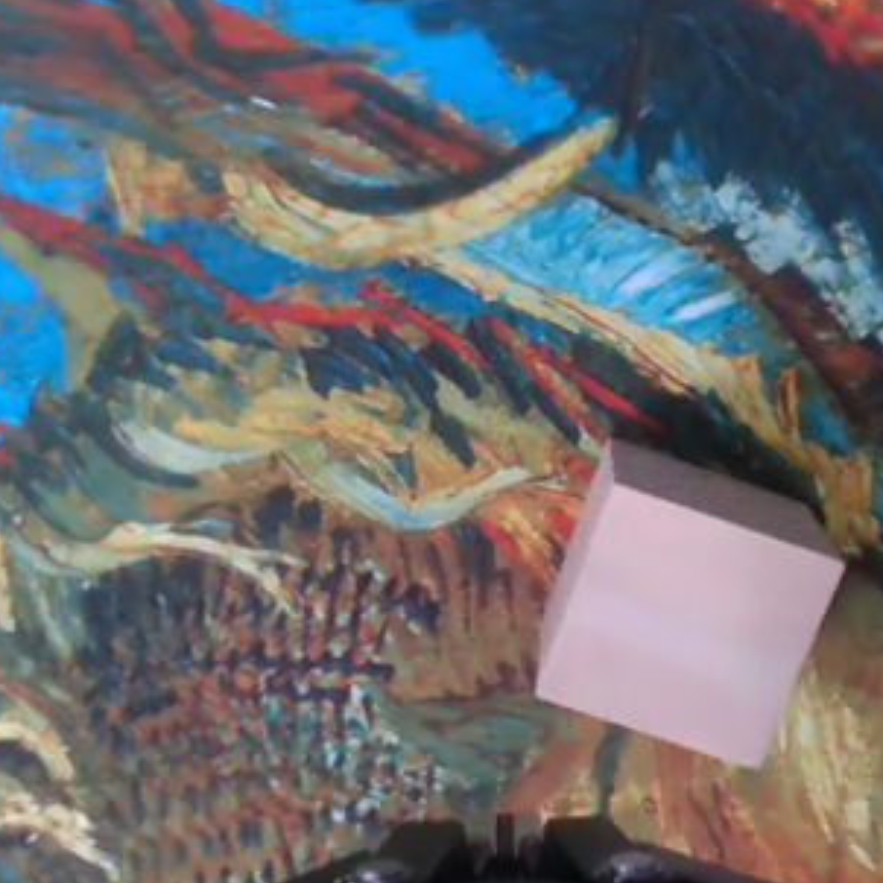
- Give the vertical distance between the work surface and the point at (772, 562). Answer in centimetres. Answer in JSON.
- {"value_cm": 5.7}
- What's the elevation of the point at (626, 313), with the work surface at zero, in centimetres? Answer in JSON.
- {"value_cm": 0.0}
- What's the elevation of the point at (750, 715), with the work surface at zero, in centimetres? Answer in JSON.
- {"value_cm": 5.7}
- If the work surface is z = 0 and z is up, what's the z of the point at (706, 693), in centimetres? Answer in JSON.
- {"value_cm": 5.7}
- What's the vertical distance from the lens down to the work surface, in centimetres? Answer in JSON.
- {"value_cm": 35.9}
